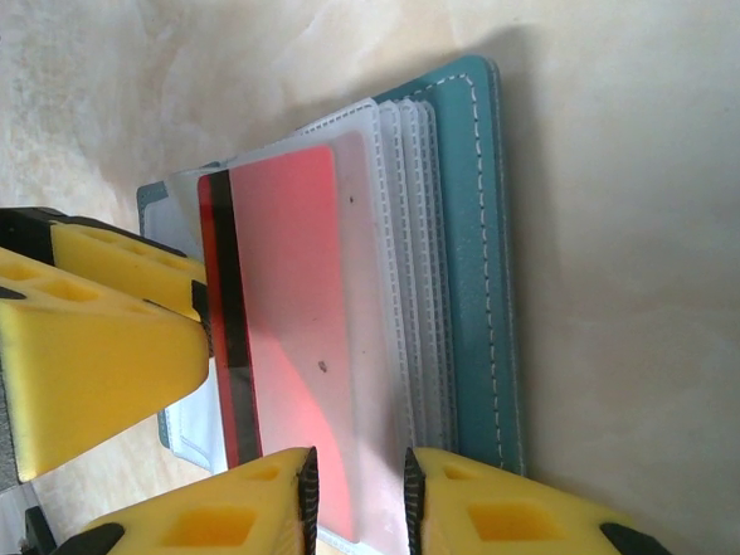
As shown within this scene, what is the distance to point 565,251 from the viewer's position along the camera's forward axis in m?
0.084

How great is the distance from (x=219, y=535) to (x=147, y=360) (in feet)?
0.153

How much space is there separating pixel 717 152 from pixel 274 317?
88 millimetres

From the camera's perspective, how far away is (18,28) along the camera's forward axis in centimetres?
32.9

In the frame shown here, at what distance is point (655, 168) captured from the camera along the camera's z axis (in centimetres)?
7.3

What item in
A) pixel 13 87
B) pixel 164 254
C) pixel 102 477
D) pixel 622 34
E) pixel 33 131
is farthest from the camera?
pixel 13 87

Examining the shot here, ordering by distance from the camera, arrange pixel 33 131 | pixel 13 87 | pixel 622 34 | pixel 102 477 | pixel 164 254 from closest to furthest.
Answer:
pixel 622 34 → pixel 164 254 → pixel 102 477 → pixel 33 131 → pixel 13 87

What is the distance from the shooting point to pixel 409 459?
86 millimetres

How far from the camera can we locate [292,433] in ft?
0.382

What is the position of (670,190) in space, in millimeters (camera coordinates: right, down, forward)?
(44, -13, 72)

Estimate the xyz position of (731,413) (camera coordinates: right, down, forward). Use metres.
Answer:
(0.051, 0.019, 0.069)

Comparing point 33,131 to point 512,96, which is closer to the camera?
point 512,96

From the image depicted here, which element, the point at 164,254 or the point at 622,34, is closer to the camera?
the point at 622,34

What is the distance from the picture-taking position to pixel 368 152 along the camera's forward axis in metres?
0.089

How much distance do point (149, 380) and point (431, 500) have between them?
66mm

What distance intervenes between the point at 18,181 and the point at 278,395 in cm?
36.4

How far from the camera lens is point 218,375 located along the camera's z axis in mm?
136

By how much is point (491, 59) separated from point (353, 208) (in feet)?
0.116

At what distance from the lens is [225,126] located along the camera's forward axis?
15.5cm

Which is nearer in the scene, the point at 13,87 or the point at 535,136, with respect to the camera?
the point at 535,136

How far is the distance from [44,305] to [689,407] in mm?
108

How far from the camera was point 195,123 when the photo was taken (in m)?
0.169

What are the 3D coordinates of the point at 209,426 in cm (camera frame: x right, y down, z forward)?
(-5.1, 4.7, 15.4)
